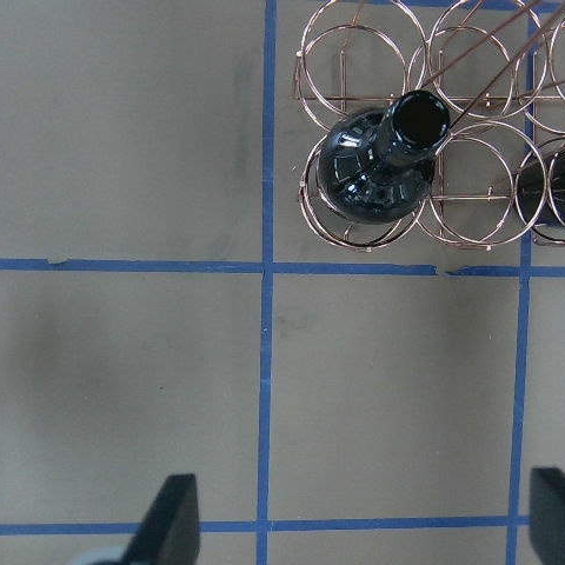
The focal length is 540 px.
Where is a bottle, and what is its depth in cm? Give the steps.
Location: (376, 170)
Opposite edges: (369, 108), (409, 212)
Size in pixels = √((409 - 369)² + (212 - 108)²) = 111 px
Physical size ≈ 6.4 cm
Distance from the camera = focal length · physical size / size in pixels = 540 · 6.4 / 111 = 31.1 cm
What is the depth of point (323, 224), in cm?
48.1
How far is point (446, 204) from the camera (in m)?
0.491
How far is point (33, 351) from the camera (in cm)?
47.5
